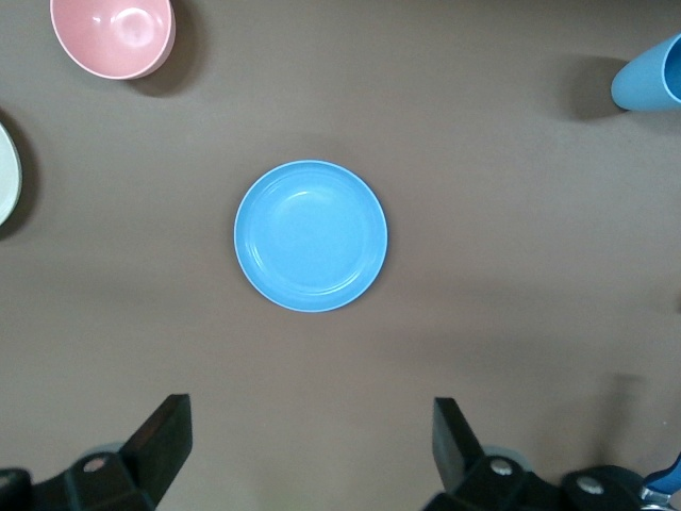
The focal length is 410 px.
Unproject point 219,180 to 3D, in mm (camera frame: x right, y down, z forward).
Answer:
(-164, -102, 545)

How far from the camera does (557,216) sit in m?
0.544

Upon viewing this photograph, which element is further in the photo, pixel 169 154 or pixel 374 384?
pixel 374 384

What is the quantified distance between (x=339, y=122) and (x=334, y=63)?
0.238ft

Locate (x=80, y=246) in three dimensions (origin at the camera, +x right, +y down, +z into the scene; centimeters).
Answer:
(-36.4, -1.5, 56.6)

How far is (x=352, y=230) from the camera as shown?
54.8 centimetres

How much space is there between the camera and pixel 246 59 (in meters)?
0.515

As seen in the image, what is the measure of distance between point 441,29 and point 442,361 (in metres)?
0.438

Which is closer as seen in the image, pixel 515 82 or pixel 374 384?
pixel 515 82

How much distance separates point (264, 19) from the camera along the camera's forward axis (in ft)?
1.661

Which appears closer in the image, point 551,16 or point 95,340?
point 551,16

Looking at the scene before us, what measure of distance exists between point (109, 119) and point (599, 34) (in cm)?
62.9

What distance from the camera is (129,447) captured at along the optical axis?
115 millimetres

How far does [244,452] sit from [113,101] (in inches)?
20.79

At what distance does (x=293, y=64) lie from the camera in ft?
1.692

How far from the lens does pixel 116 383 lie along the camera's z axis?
604mm

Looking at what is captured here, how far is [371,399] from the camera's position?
60.0 cm

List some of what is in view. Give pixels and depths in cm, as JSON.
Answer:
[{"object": "blue plate", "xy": [311, 236], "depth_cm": 55.2}]
